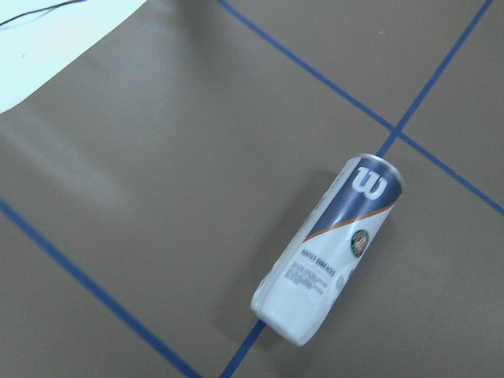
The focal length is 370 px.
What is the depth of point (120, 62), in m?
0.498
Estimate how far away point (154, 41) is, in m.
0.517
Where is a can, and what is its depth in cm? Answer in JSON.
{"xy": [294, 297], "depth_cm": 36.4}
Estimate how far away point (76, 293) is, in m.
0.399
